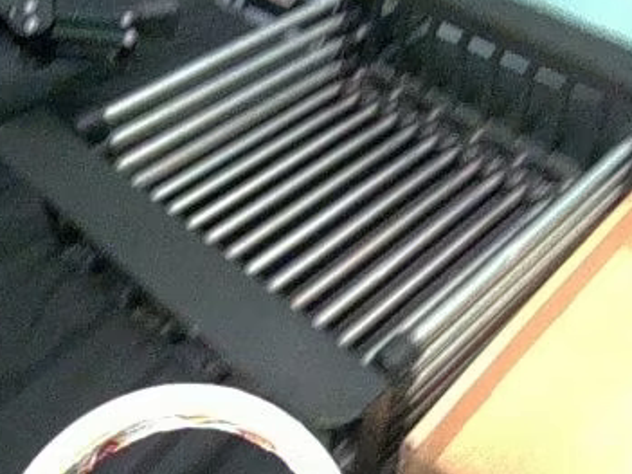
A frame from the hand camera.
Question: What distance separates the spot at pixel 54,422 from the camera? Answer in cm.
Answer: 31.7cm

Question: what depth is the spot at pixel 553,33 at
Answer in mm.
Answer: 382mm

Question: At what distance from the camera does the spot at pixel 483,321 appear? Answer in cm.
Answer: 28.7cm

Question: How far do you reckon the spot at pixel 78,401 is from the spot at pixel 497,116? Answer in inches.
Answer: 11.3in

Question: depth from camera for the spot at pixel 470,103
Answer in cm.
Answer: 44.5cm

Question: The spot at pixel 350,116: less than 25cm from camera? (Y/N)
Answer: N

